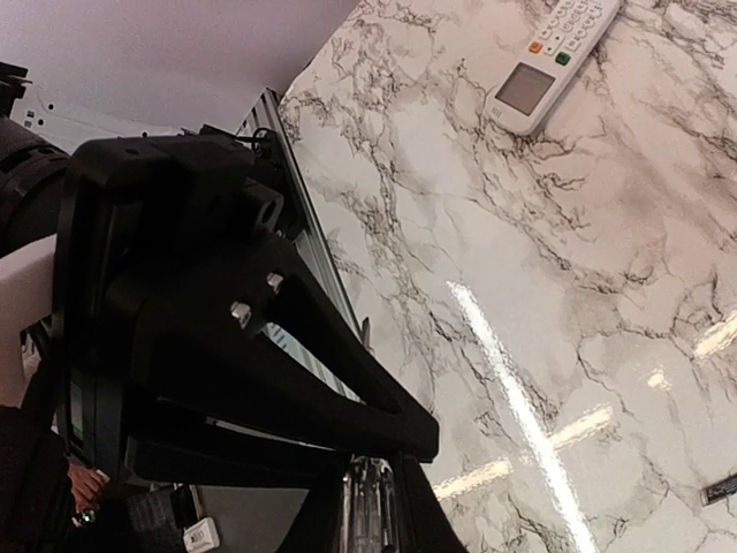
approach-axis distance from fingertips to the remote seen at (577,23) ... 21.7 cm
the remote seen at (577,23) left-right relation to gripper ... Right
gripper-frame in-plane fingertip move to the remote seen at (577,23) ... Right by 15.7 cm and up by 15.3 cm
